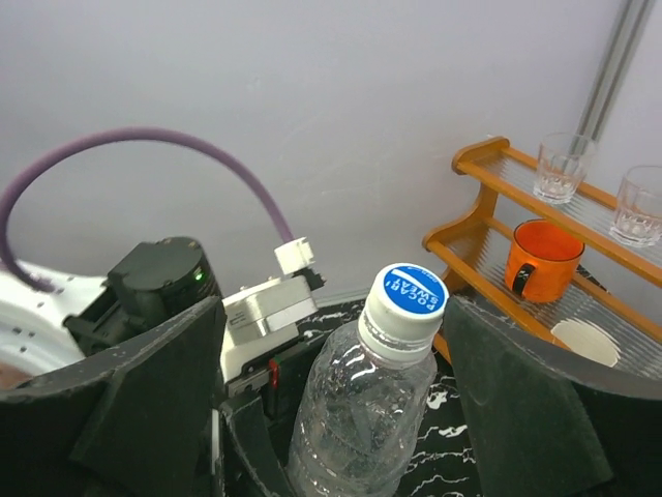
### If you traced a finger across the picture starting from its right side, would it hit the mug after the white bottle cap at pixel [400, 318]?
No.

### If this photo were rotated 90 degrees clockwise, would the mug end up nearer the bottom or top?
Bottom.

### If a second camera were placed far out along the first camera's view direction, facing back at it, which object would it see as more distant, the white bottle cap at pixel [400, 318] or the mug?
The white bottle cap.

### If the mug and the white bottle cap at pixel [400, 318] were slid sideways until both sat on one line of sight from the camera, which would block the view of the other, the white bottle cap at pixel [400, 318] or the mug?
The white bottle cap.

